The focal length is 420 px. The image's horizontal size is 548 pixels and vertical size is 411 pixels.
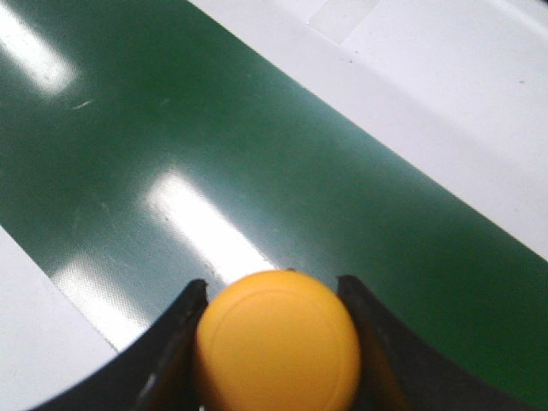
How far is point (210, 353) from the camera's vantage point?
0.09 m

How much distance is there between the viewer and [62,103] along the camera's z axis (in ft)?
0.73

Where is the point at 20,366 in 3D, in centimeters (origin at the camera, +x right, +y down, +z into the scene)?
(-14.9, 10.1, 25.1)

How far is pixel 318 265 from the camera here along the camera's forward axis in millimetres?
186

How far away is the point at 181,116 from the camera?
0.21 meters

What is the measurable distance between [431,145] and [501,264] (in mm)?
113

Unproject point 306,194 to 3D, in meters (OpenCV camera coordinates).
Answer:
(0.017, 0.000, 0.197)

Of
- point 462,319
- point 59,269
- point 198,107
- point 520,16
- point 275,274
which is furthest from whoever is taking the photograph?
point 520,16

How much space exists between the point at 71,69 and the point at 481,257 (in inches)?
8.80

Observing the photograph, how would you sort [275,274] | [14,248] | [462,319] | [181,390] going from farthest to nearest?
[14,248], [462,319], [275,274], [181,390]

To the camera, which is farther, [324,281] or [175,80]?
[175,80]

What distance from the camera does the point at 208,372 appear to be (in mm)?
88

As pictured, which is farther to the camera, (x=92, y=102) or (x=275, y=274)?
(x=92, y=102)

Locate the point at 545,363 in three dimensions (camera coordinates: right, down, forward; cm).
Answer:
(10.8, 6.6, 16.8)

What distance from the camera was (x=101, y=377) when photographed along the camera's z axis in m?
0.07

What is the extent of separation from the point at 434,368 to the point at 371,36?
10.88 inches

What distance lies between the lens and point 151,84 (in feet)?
0.73

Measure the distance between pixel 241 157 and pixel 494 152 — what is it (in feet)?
0.56

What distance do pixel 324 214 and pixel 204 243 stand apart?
0.06 meters

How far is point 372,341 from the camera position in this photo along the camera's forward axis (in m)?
0.08

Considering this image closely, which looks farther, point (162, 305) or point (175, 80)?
point (175, 80)

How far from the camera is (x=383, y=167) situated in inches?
7.73

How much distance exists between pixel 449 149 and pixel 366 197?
0.11 m
